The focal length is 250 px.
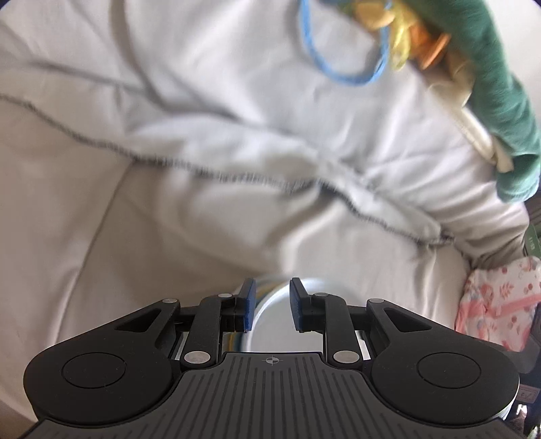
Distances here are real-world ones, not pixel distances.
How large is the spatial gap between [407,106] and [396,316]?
0.445 meters

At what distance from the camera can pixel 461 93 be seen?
0.316 meters

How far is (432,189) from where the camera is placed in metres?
0.533

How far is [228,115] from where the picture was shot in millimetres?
440

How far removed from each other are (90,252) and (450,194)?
2.495 feet

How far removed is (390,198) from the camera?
58.2 centimetres

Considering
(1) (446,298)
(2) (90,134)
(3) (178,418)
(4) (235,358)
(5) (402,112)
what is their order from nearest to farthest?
1. (3) (178,418)
2. (4) (235,358)
3. (2) (90,134)
4. (5) (402,112)
5. (1) (446,298)

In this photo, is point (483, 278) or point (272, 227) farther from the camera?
point (483, 278)

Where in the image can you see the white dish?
(270,334)

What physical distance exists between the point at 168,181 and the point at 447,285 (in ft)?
2.325

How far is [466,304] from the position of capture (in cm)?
53.9

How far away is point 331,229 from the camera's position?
455 mm

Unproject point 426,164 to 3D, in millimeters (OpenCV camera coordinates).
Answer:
(344, -129, 477)

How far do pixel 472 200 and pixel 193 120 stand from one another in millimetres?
695

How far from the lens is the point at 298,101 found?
422mm

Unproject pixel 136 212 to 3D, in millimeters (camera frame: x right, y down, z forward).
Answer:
(-201, -16, 341)

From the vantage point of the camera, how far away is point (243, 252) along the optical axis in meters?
0.371

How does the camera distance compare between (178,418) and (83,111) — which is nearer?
(178,418)
